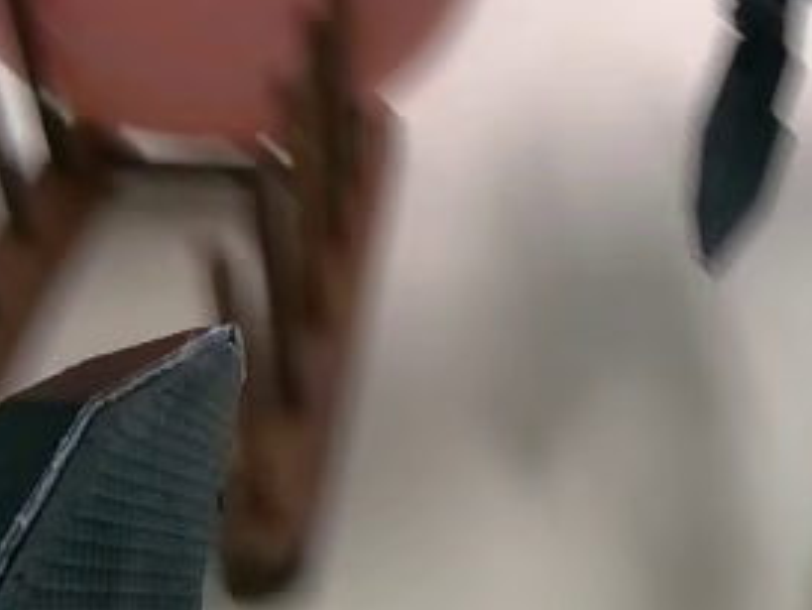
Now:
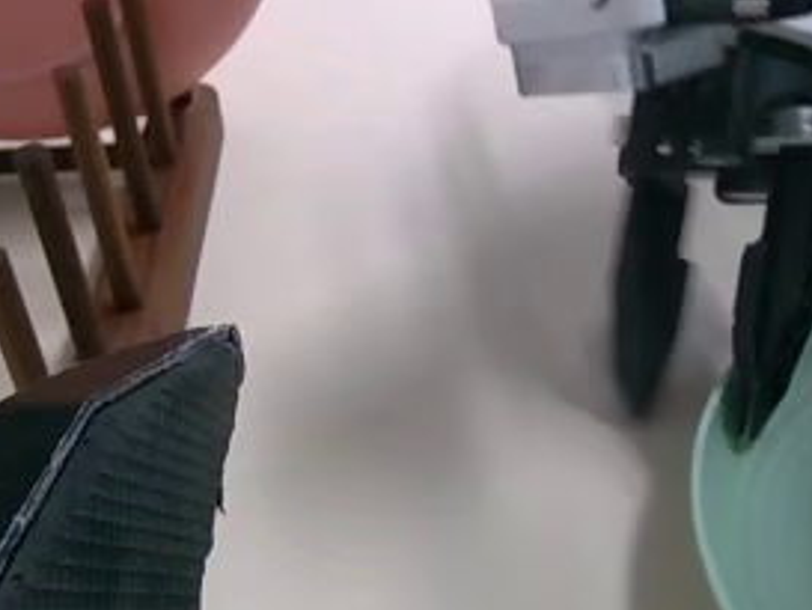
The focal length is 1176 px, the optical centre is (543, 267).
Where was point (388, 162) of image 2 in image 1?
[561, 194]
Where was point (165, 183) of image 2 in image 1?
[352, 198]
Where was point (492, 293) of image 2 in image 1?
[664, 329]
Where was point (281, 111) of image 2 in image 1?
[456, 139]
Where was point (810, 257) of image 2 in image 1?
moved
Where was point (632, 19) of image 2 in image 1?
moved
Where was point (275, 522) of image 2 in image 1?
[450, 536]
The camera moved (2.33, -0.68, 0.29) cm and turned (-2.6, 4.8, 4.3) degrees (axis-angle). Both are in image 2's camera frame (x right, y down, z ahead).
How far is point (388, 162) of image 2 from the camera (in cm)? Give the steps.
Same point in image 1: (561, 194)
Lens distortion: small
With the camera's turn undone = (561, 194) rotated by (2.6, -4.8, -4.3) degrees = (455, 143)
Disparity in x = 455 − 388 = 67 px
Pixels from centre = 455 − 543 = -88 px
Depth = (focal length × move right − pixels from centre × move ahead) ÷ disparity = (1176 × 2.33 − (-88) × 0.29) ÷ 67 = (2740.08 − (-25.52)) ÷ 67 = 2765.6 ÷ 67 = 41.3 cm
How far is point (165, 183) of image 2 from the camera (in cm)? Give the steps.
Same point in image 1: (352, 198)
Lens distortion: small
With the camera's turn undone = (352, 198) rotated by (2.6, -4.8, -4.3) degrees = (242, 161)
Disparity in x = 242 − 165 = 77 px
Pixels from centre = 242 − 543 = -301 px
Depth = (focal length × move right − pixels from centre × move ahead) ÷ disparity = (1176 × 2.33 − (-301) × 0.29) ÷ 77 = (2740.08 − (-87.29)) ÷ 77 = 2827.37 ÷ 77 = 36.7 cm
